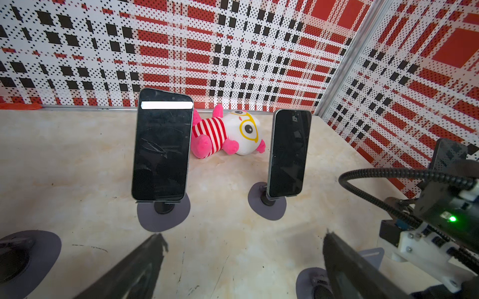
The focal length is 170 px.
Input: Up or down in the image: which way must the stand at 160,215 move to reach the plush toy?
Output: up
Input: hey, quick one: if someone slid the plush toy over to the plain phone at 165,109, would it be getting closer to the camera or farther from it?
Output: closer
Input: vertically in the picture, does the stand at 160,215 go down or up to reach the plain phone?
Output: up
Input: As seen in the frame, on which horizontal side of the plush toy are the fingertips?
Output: right
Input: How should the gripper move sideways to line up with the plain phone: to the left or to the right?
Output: left
